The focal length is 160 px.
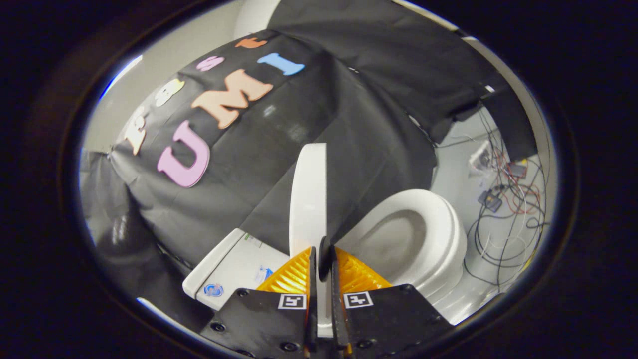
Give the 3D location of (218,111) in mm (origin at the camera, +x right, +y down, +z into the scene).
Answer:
(-493, -406, 580)

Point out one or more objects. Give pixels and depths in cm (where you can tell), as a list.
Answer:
- white tank (234, 269): 30.2 cm
- white toilet lid (308, 199)

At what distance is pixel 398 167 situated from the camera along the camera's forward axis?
801 millimetres

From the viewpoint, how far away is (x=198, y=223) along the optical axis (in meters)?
0.577

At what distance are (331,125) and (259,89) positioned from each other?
43.4 cm

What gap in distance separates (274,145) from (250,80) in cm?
46.0

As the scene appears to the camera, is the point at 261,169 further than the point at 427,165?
No

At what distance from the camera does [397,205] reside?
36.2cm

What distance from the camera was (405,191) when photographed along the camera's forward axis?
36.2 cm

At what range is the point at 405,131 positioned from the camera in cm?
81.8

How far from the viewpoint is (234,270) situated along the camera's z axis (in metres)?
0.295

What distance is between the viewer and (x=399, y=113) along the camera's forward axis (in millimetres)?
820

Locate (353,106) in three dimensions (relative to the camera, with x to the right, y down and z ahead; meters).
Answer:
(0.171, -0.501, 0.793)

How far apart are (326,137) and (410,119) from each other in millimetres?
582

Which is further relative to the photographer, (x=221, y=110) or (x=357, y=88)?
(x=357, y=88)

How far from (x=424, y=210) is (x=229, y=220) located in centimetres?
72.0

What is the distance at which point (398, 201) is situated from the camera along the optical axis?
1.192ft
